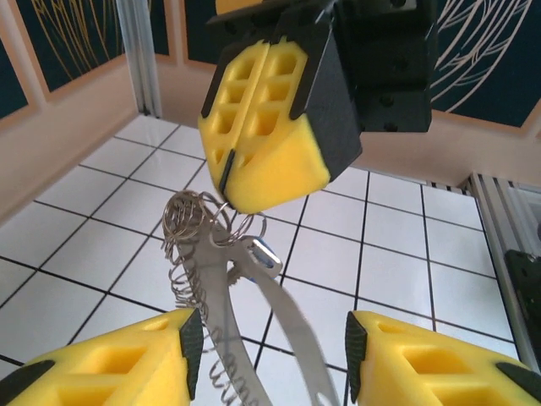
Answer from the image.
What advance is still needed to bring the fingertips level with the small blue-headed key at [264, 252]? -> 5.3 cm.
